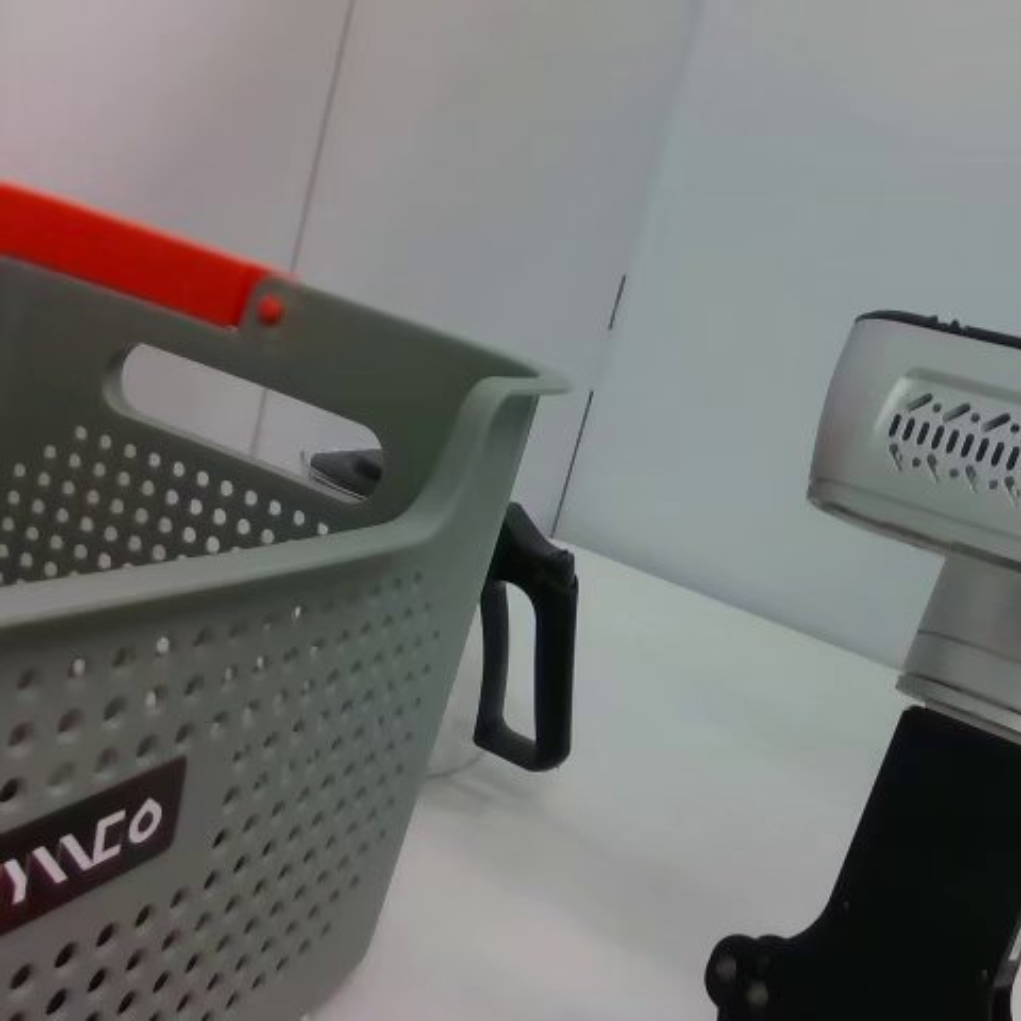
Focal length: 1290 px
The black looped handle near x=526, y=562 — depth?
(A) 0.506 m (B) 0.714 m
A
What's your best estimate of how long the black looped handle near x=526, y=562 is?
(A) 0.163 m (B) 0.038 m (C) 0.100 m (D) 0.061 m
C
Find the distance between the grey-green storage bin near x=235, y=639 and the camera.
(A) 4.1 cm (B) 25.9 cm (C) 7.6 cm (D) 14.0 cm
B
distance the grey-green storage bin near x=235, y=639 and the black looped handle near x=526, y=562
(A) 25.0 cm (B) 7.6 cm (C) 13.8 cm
A
